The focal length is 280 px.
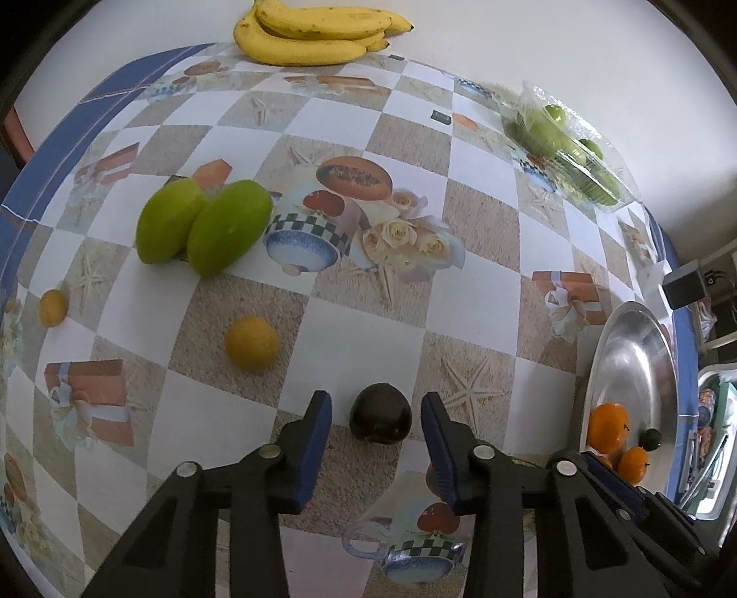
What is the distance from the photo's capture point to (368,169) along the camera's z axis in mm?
181

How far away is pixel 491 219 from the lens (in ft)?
0.630

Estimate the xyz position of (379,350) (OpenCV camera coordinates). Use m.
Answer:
(0.003, 0.014, 0.150)

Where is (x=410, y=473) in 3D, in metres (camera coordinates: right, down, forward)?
(0.020, 0.080, 0.136)

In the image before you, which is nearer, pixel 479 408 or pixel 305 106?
pixel 479 408

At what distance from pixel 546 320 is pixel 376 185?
156mm

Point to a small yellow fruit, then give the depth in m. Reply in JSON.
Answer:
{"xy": [251, 343], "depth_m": 0.118}

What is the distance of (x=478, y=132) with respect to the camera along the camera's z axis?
0.226m

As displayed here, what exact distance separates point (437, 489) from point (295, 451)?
0.098 metres

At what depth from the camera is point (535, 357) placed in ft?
0.561

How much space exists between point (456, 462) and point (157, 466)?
15.0 centimetres

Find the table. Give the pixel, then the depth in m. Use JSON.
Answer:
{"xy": [480, 276], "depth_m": 0.176}

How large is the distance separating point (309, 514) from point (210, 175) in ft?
0.728

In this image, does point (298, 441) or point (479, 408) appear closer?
point (298, 441)

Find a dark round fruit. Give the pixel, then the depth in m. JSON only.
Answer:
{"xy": [380, 420], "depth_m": 0.120}

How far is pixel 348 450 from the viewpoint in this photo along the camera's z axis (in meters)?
0.133

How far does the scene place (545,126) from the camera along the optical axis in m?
0.205

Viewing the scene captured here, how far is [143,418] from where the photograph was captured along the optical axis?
0.364 ft

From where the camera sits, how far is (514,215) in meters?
0.200
